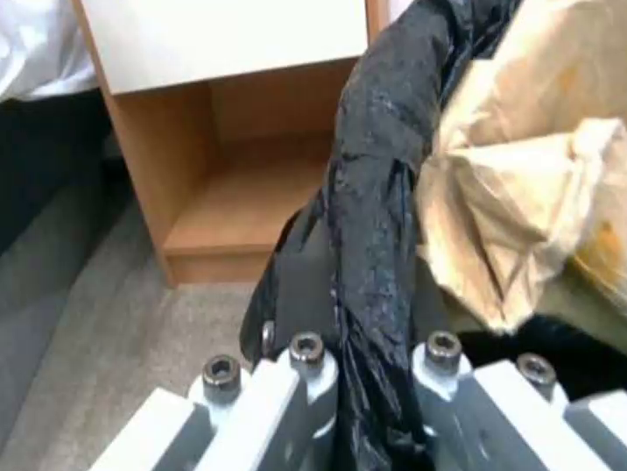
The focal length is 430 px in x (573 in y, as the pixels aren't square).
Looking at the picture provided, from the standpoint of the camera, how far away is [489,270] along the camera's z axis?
0.129 m

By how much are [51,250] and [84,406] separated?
24.9 cm

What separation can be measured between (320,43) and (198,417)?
19.35 inches

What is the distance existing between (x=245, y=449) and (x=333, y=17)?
1.621 feet

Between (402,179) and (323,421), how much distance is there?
5.0 cm

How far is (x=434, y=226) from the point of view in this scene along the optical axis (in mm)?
128

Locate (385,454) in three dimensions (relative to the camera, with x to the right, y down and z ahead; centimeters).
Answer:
(1.5, 3.4, 8.8)

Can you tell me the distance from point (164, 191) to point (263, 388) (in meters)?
0.705

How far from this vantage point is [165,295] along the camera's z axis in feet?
2.482

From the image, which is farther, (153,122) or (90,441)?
(153,122)

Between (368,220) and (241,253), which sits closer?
(368,220)

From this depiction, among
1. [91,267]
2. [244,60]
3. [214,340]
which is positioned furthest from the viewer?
[91,267]

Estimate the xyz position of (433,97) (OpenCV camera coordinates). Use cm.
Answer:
(3.6, -3.0, 12.7)

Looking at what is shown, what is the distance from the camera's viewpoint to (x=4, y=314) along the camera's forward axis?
60.7 centimetres

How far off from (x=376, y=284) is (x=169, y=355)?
62.4 centimetres

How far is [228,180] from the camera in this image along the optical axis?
0.854 metres

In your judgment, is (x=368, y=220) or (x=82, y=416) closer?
(x=368, y=220)

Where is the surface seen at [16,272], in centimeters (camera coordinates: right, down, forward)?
(-45.2, 4.2, 64.4)

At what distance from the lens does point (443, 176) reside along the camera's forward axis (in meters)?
0.132

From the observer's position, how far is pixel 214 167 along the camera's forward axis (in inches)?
35.30

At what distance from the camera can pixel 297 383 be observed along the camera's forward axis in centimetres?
8.2

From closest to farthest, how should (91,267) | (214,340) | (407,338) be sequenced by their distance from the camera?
(407,338) → (214,340) → (91,267)

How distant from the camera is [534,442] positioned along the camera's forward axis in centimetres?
6.6
